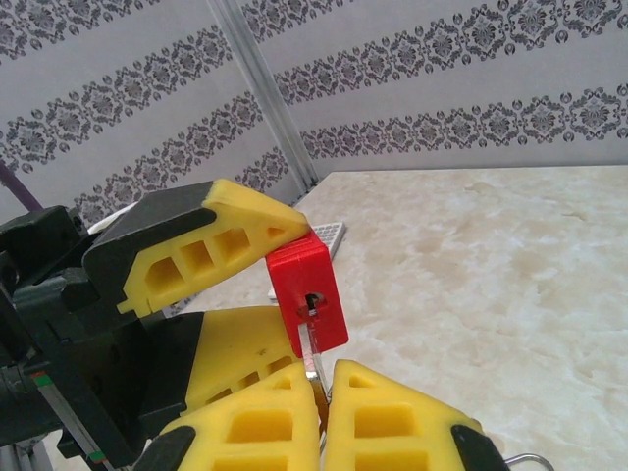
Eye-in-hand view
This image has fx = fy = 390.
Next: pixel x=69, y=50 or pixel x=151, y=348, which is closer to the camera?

pixel x=151, y=348

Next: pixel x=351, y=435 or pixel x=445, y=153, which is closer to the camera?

pixel x=351, y=435

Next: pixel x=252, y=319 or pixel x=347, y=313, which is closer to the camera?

pixel x=252, y=319

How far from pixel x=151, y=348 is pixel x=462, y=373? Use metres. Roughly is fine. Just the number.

0.30

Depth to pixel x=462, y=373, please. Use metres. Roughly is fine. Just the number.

0.36

